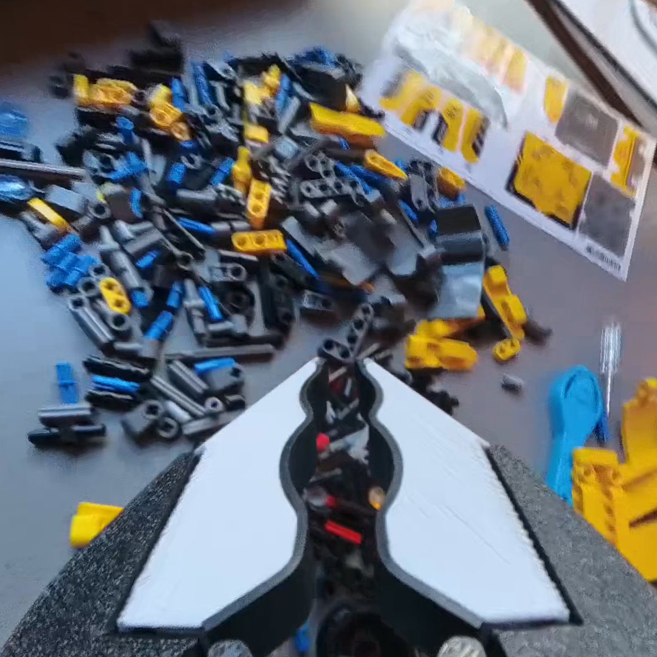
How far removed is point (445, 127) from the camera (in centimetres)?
28.1

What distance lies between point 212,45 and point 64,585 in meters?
0.26

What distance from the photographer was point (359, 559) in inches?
6.47

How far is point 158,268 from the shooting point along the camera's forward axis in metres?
0.19

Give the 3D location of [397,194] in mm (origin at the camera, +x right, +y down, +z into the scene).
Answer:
(36, -62, 236)

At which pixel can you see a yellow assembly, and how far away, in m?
[640,505], 0.199 m

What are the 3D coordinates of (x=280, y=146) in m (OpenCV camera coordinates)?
(-0.021, -0.082, 0.234)

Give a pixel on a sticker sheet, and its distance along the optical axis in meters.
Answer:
(536, 153), 0.295 meters

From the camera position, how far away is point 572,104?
323 millimetres

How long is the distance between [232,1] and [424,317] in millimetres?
195

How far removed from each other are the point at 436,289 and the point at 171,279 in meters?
0.12

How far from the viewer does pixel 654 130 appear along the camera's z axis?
0.34 metres

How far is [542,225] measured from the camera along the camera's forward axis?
0.893ft

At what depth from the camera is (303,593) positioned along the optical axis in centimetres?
6.5

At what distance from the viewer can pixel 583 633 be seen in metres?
0.05
